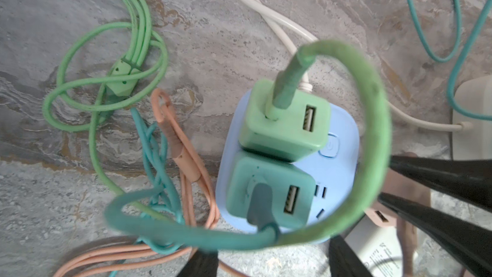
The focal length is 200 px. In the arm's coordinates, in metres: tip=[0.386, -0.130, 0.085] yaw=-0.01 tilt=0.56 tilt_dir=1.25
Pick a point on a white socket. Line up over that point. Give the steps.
White socket: pixel (487, 109)
Where the gripper would land: (254, 203)
Offset right in the image ≈ 0.204 m
Offset up in the image ≈ 0.074 m
Image right, in the arm's axes = (cos(yaw), sin(yaw)) = (cos(-0.01), sin(-0.01)) = (1.000, -0.010)
Image up, in the arm's axes = (-sin(yaw), cos(yaw)) = (0.010, 1.000)
Move = offset right * image right + offset up * image up = 0.204 * (1.000, -0.010) + 0.074 * (0.010, 1.000) = (0.205, 0.072) m
Target = tip + move = (0.386, -0.130) + (0.205, 0.072) = (0.591, -0.058) m
Distance to move = sqrt(0.205^2 + 0.072^2) = 0.217 m
Lined up to begin with (within 0.02 m)? 0.217 >= 0.02, so no
